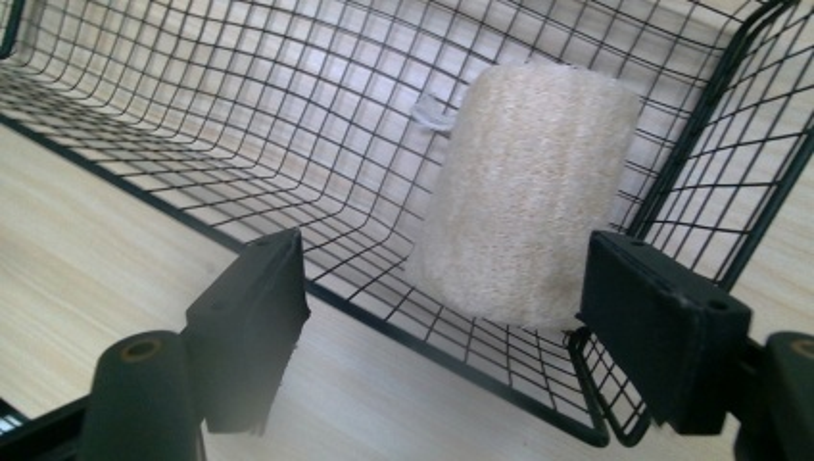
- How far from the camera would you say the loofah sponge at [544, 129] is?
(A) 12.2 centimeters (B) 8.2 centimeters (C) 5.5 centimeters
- A
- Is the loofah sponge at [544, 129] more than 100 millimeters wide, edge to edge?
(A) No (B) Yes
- A
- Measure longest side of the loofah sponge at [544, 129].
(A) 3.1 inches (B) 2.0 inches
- A
